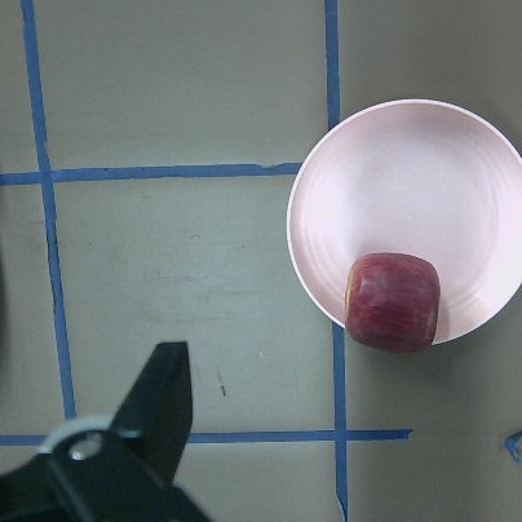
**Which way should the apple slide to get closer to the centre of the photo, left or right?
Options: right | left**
left

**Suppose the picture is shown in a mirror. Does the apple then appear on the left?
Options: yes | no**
yes

